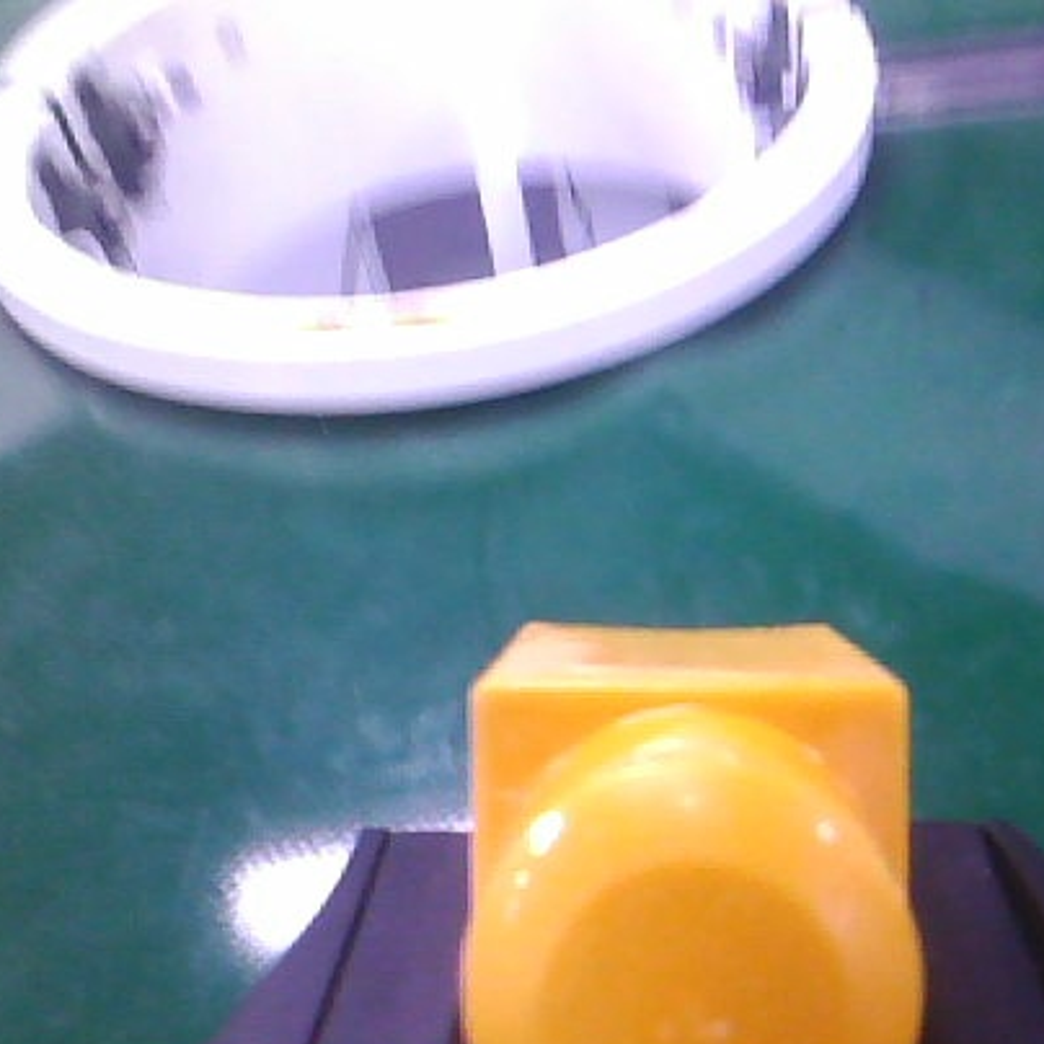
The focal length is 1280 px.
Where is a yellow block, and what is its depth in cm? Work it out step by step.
Position in the image: (693, 996)
Endpoints: (469, 932), (913, 932)
Apparent span = 913 - 469 = 444 px
Physical span ≈ 3.1 cm
Depth = focal length · physical span / apparent span = 1280 · 3.1 / 444 = 8.9 cm
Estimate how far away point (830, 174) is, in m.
0.717
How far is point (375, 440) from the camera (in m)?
0.636
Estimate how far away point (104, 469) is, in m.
0.635
